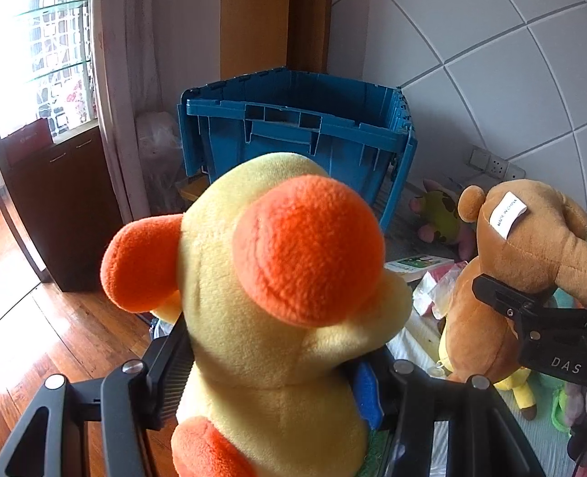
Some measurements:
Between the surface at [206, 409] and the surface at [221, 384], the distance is 0.5 in.
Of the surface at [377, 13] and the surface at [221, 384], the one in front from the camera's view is the surface at [221, 384].
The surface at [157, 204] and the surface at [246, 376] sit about 65.5 in from each other.
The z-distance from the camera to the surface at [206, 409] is 3.3 in.
